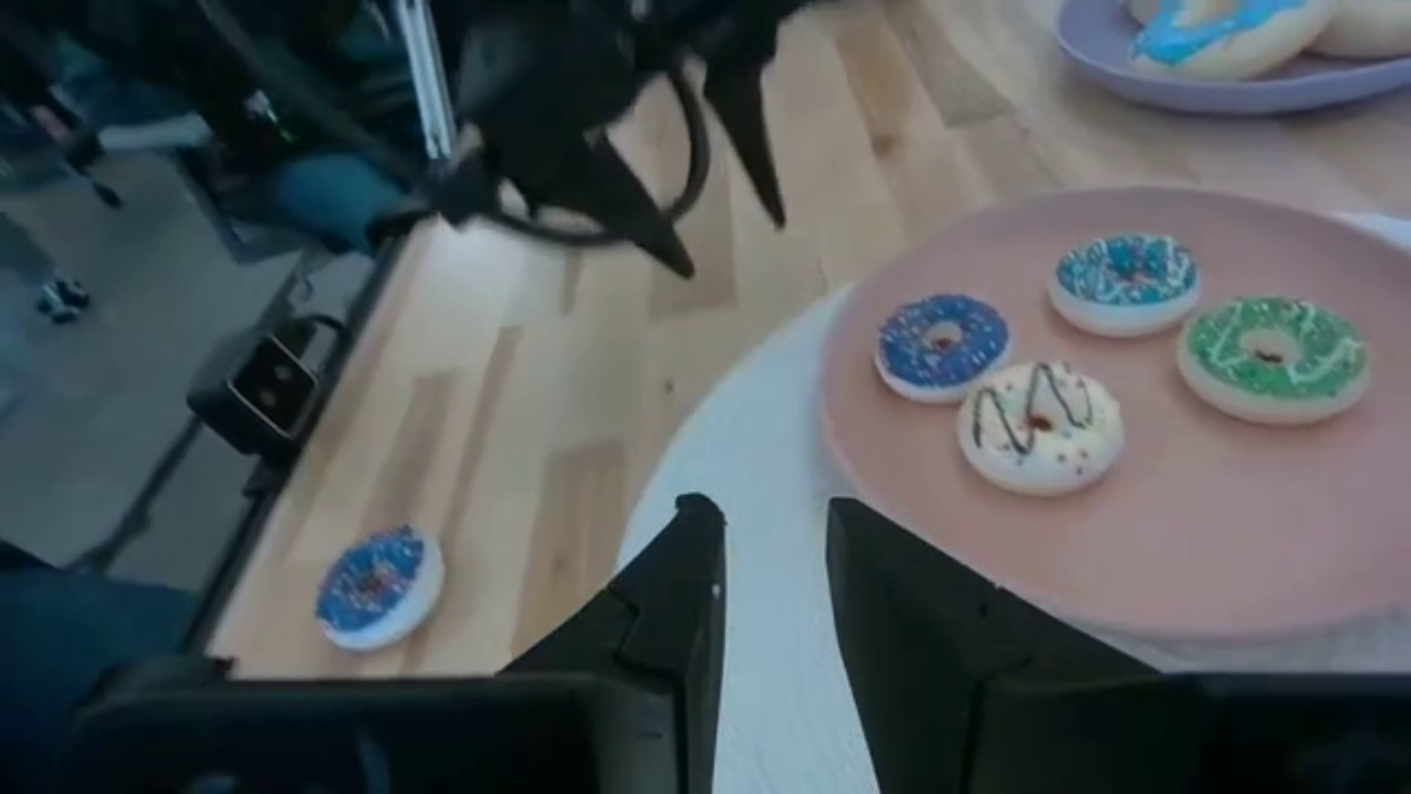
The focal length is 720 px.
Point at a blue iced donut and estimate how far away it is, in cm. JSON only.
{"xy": [942, 345], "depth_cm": 26.5}
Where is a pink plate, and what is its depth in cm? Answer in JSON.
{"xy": [1237, 539], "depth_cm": 20.1}
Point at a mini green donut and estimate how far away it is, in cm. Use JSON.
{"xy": [1271, 356], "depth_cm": 22.5}
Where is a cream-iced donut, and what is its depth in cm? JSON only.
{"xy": [1041, 415], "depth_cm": 23.4}
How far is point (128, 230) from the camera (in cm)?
301.1
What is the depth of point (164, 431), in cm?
182.1
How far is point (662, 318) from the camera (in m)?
0.36
